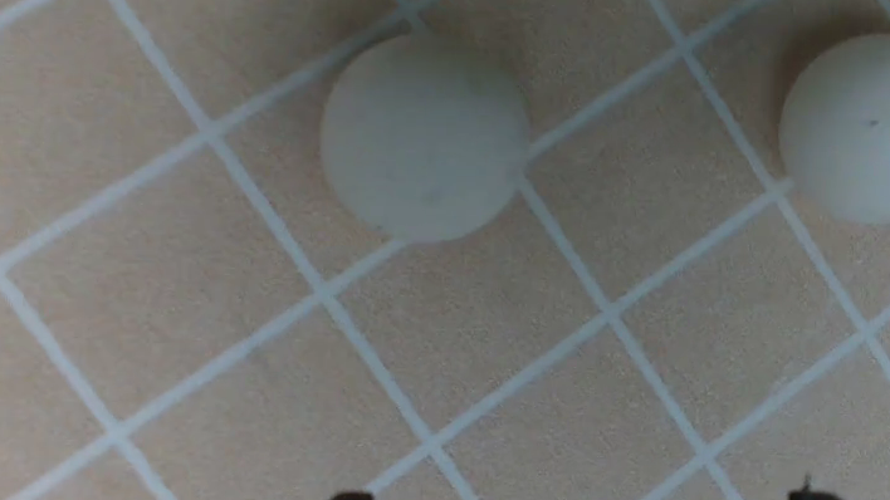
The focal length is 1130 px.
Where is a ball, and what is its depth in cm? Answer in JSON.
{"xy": [425, 114], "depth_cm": 20.3}
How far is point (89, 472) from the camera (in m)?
0.223
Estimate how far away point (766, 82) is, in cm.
25.9
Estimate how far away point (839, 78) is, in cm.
22.9
